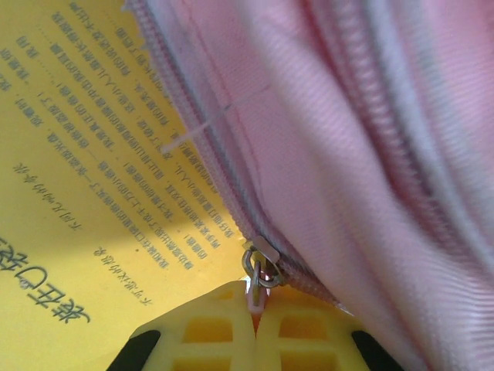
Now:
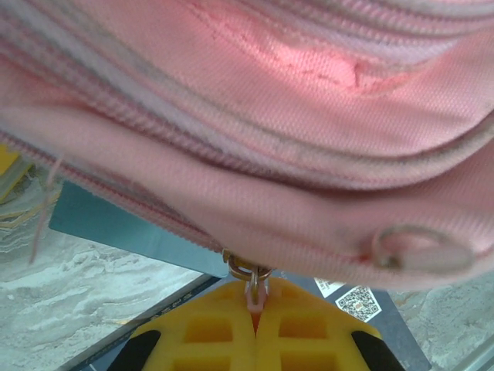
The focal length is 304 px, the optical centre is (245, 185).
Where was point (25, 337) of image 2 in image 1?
out of view
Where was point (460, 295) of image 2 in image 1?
out of view
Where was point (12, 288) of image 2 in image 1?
hidden
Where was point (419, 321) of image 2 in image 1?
out of view
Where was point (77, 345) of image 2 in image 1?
out of view
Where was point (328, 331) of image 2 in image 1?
on the gripper
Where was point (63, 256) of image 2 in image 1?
hidden
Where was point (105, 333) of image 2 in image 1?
out of view
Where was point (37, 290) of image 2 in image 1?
hidden
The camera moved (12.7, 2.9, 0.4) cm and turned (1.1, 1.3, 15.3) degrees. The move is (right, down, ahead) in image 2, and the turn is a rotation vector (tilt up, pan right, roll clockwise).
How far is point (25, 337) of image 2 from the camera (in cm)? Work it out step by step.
In image 1: out of view, so can't triangulate
Estimated depth ~ 15.3 cm
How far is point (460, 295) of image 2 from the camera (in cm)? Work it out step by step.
In image 1: out of view, so can't triangulate
Estimated depth ~ 23.1 cm
